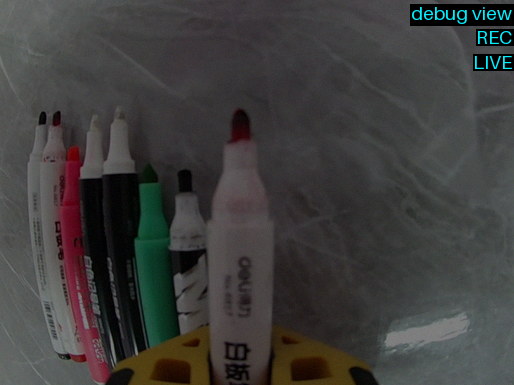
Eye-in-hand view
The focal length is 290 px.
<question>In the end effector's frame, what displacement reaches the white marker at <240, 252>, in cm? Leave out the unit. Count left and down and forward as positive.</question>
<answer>0.3, -4.6, -1.0</answer>
